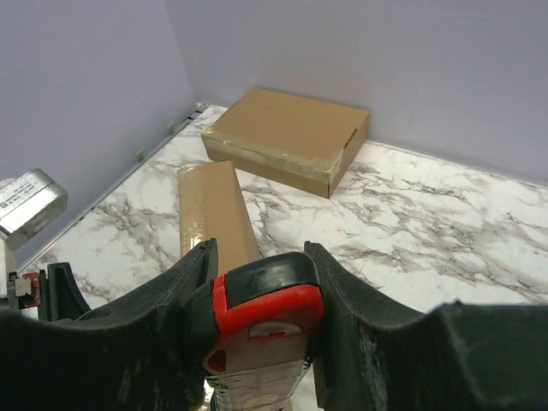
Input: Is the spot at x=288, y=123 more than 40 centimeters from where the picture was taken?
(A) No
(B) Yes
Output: B
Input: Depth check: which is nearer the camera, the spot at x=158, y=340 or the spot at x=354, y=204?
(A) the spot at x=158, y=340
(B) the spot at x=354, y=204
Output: A
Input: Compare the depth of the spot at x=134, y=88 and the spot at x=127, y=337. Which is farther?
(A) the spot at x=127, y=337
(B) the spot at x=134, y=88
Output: B
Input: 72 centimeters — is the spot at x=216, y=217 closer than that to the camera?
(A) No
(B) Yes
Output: B
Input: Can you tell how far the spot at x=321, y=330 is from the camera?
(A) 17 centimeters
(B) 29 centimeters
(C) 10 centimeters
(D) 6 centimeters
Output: C
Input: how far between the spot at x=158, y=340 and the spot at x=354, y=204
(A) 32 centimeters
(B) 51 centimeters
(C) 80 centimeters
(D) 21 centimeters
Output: B
